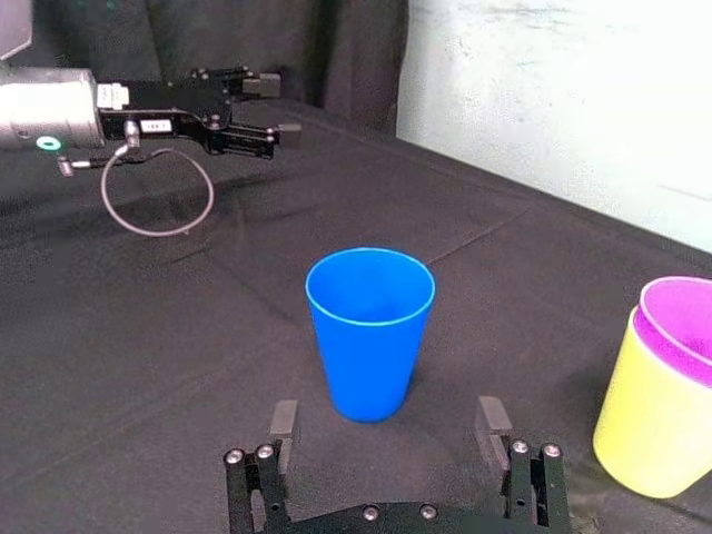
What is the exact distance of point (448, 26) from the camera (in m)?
0.823

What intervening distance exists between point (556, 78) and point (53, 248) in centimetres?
72.8

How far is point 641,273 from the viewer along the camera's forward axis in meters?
0.368

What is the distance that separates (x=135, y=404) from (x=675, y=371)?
271mm

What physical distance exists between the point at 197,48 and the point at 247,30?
0.091 m

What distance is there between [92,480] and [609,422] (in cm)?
25.6

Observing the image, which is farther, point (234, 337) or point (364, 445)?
point (234, 337)

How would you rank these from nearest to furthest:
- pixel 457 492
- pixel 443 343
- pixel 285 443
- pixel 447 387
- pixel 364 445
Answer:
pixel 285 443, pixel 457 492, pixel 364 445, pixel 447 387, pixel 443 343

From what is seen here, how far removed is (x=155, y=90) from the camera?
34.0cm

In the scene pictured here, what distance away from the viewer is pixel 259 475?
0.146 m

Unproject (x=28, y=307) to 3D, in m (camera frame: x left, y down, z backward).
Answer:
(0.249, 0.025, -0.325)

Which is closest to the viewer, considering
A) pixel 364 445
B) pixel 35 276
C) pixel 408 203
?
pixel 364 445

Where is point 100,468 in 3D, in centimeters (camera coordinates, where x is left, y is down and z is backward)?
(13.3, 10.0, -22.2)

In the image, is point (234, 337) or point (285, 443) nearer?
point (285, 443)

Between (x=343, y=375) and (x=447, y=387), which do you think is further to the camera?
(x=447, y=387)

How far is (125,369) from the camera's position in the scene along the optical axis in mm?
276

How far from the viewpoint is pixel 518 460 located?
0.485ft

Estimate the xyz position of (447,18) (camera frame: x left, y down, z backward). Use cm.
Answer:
(-16.5, -48.2, -81.9)

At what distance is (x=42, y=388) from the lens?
0.863 feet

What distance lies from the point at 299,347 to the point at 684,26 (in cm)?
63.6

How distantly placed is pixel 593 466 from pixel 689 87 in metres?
0.578

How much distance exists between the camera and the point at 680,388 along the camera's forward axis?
0.550 feet

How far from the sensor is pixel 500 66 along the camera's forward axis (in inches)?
30.25
